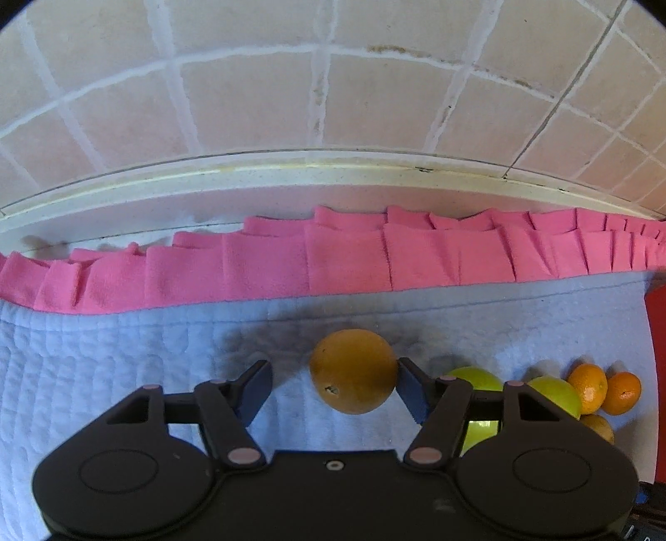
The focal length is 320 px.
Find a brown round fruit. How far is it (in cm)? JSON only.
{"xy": [352, 365], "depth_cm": 13.1}
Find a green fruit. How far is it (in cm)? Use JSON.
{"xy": [556, 389], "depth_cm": 14.5}
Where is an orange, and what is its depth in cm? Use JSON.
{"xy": [588, 380], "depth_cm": 16.1}
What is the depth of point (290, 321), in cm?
17.1
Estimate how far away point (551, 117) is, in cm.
14.5
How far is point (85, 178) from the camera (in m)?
0.158
